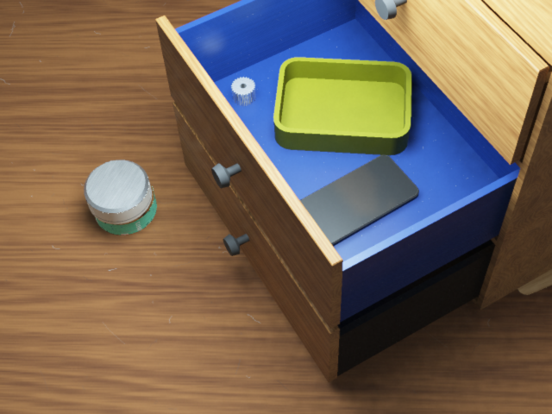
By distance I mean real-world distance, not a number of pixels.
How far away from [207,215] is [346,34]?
30.4 cm

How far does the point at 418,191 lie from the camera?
3.329 ft

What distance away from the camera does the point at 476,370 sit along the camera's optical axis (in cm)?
106.4

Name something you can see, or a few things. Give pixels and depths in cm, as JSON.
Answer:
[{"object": "can", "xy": [118, 191], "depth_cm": 114.4}, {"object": "gear", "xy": [243, 91], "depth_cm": 108.9}]

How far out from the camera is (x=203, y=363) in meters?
1.08

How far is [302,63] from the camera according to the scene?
1.10 metres

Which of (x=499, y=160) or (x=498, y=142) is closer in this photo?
(x=498, y=142)

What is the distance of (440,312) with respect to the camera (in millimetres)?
1081

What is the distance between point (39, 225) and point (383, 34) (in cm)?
52.5

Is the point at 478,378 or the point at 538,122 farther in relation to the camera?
the point at 478,378

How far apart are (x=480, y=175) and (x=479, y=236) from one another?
9.8 centimetres

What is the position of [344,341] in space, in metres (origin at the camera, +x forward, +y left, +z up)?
(0.986, -0.076, -0.150)

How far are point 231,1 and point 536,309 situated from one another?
0.69 metres

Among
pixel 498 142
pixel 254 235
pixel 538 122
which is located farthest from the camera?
pixel 254 235

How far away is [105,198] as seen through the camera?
1139 millimetres

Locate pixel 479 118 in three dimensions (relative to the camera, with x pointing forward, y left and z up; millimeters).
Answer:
(876, -201, 87)

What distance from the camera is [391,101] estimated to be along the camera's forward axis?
43.14 inches

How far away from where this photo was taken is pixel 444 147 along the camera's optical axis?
1.06 metres
